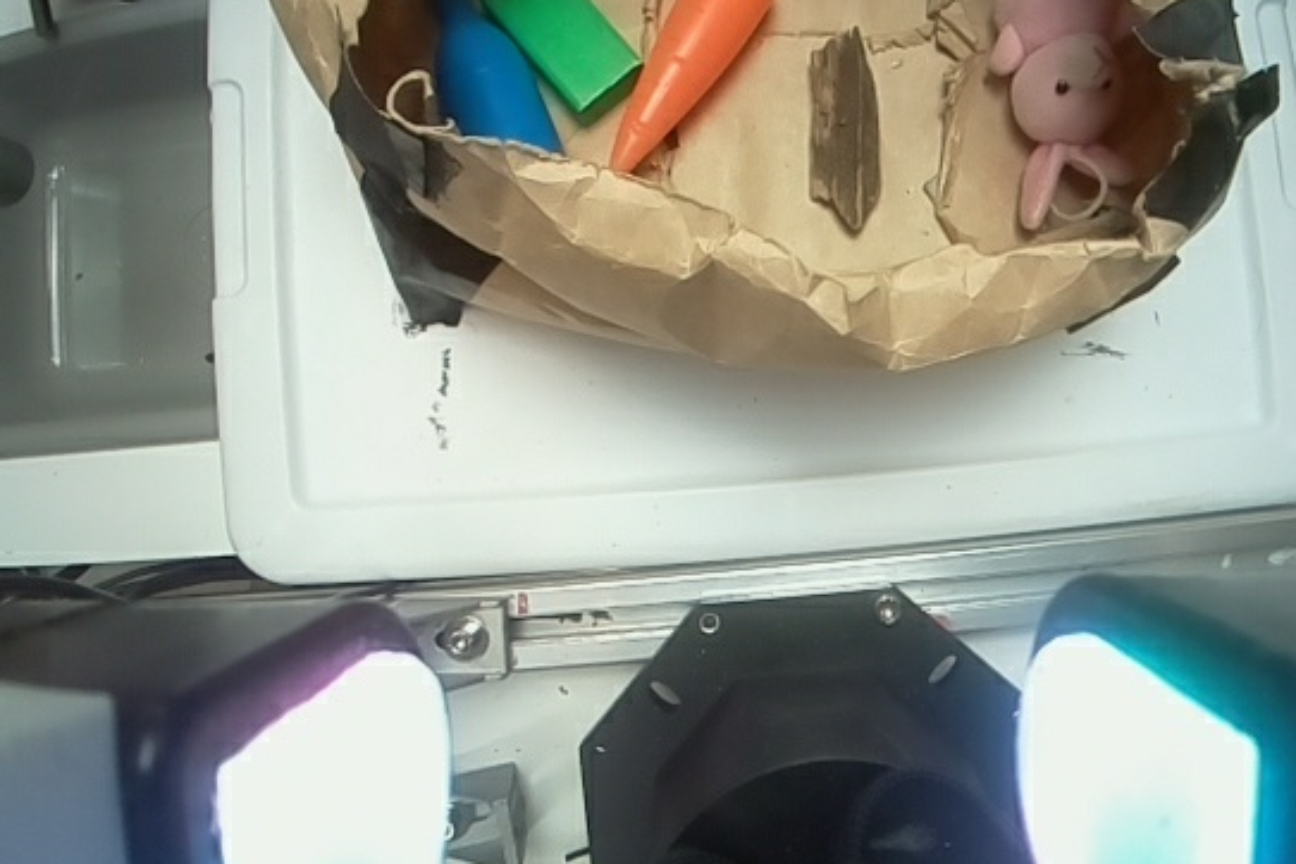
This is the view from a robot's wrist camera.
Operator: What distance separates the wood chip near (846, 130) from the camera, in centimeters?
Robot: Depth: 29.1 cm.
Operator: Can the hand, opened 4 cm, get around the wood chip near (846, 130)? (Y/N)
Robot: Y
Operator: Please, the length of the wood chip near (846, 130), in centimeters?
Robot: My estimate is 7.4 cm.
